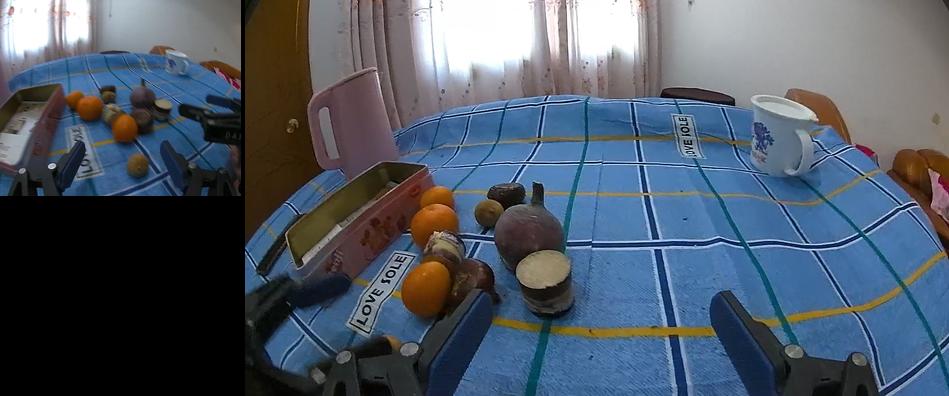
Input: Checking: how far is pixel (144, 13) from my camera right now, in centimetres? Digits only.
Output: 198.4
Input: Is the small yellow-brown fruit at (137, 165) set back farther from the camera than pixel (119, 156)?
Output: no
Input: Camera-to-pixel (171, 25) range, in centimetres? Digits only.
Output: 201.0
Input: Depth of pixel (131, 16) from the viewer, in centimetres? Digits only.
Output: 206.3
